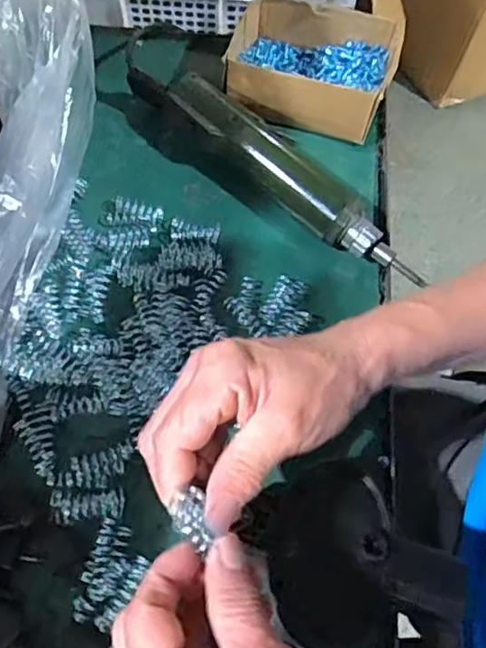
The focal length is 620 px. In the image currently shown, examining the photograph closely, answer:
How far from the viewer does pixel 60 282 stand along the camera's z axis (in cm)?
43.7

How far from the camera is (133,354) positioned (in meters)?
0.41

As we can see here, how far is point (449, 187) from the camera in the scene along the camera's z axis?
4.286 ft

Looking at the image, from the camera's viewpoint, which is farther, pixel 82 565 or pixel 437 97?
pixel 437 97

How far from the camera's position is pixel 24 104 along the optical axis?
1.266 ft

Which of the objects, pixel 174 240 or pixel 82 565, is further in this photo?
pixel 174 240

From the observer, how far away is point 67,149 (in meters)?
0.43

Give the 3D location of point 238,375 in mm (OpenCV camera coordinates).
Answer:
(-2, 23, 281)

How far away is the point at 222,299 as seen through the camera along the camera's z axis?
439 mm

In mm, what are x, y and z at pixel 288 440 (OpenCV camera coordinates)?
(20, 51, 279)

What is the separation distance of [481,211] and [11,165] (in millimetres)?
1125

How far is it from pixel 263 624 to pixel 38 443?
0.646ft

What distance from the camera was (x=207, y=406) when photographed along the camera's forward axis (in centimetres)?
27.9

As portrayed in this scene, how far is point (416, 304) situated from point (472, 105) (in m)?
1.19

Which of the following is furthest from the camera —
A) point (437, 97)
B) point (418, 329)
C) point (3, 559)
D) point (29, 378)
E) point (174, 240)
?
point (437, 97)

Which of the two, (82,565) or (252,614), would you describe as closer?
(252,614)

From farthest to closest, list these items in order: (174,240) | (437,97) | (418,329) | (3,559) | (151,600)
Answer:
(437,97), (174,240), (3,559), (418,329), (151,600)

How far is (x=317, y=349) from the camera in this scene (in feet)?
0.99

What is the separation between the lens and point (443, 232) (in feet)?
4.16

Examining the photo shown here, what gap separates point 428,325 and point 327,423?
8.0cm

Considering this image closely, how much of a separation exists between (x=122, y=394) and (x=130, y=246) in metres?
0.11

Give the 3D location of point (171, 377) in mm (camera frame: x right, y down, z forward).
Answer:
(-46, 34, 402)

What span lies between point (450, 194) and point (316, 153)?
896 mm
